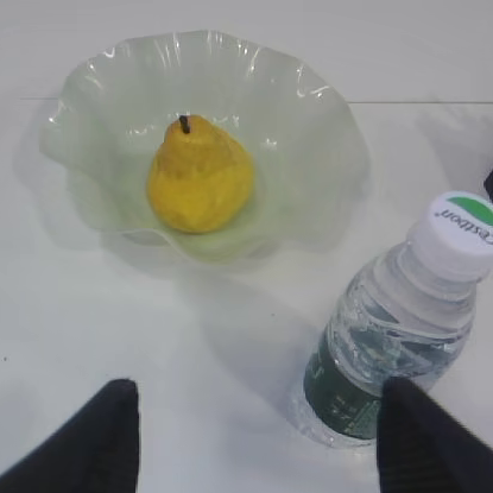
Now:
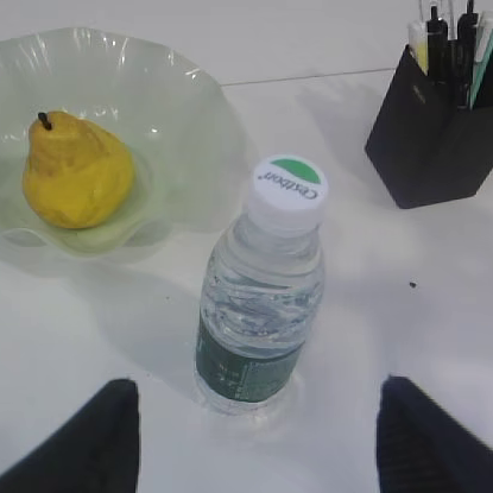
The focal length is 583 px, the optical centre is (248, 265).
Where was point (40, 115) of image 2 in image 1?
[181, 118]
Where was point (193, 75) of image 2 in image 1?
[319, 93]
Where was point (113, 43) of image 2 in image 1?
[245, 50]
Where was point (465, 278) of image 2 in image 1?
out of view
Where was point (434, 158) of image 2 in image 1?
out of view
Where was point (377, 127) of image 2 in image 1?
out of view
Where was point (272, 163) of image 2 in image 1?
[449, 200]
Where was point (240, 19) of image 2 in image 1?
[362, 37]
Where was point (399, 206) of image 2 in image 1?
out of view
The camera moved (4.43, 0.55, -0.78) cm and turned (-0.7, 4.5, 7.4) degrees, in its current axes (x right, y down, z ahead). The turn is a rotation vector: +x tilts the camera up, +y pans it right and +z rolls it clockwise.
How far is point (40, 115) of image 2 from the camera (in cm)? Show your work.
Same point in image 1: (181, 118)
Lens distortion: small
With the camera's turn undone = (181, 118) rotated by (0.7, -4.5, -7.4) degrees = (115, 121)
Disparity in x = 115 - 40 = 75 px
Pixels from centre = 115 - 248 = -133 px
Depth = (focal length · move right - pixels from centre · move ahead) / disparity = (583 · 4.43 - (-133) · (-0.78)) / 75 = (2582.69 - 103.74) / 75 = 2478.95 / 75 = 33.1 cm
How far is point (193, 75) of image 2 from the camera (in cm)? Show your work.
Same point in image 1: (319, 93)
Lens distortion: small
With the camera's turn undone = (319, 93) rotated by (0.7, -4.5, -7.4) degrees = (250, 81)
Disparity in x = 250 - 193 = 57 px
Pixels from centre = 250 - 248 = 2 px
Depth = (focal length · move right - pixels from centre · move ahead) / disparity = (583 · 4.43 - 2 · (-0.78)) / 57 = (2582.69 - (-1.56)) / 57 = 2584.25 / 57 = 45.3 cm
